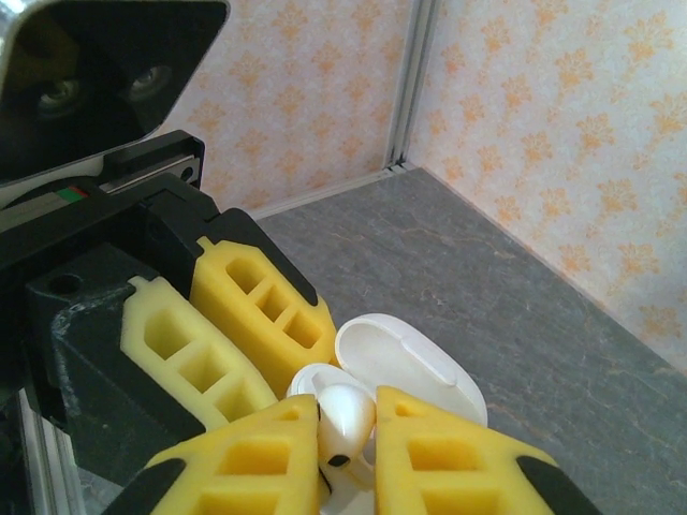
viewer distance to the point at (188, 335) - 9.2cm
depth of the white earbud at (346, 417) - 7.9cm
line length the point at (362, 38) to the point at (615, 368) - 64.8cm
measured depth of the point at (39, 192) - 10.6cm
